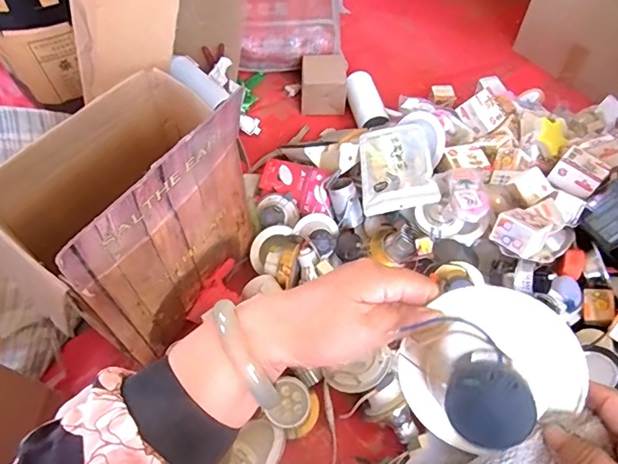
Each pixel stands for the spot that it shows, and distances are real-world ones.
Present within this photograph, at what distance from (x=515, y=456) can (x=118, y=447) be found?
22.7 centimetres

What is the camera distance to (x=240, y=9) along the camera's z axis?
1.080m

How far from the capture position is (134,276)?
2.020 ft

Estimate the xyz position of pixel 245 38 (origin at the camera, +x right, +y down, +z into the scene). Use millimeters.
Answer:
(-160, -489, 1185)

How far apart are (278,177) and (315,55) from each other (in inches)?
15.97

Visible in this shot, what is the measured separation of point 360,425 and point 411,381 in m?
0.501

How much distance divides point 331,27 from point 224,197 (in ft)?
2.236

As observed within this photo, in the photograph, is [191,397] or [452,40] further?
[452,40]

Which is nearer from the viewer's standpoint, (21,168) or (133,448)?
(133,448)

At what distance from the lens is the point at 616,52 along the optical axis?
1186mm

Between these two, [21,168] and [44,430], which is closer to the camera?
[44,430]

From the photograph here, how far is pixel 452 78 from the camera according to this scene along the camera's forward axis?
131.4 centimetres

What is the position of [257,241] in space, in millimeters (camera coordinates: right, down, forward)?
(-100, 19, 906)

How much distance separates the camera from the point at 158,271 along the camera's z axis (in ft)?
2.151

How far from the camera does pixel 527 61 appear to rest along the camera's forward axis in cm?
136.8

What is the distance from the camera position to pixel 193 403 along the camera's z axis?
277 millimetres

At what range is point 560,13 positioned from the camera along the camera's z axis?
1223 mm

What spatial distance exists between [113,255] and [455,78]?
1.097 m

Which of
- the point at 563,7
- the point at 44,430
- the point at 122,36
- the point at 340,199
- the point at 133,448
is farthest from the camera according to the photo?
the point at 563,7

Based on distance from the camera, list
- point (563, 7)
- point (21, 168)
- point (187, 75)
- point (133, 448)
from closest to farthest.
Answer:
1. point (133, 448)
2. point (21, 168)
3. point (187, 75)
4. point (563, 7)

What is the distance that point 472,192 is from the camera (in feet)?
2.788

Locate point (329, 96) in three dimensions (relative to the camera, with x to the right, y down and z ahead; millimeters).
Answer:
(50, -339, 1169)

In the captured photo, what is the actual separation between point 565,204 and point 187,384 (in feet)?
2.751
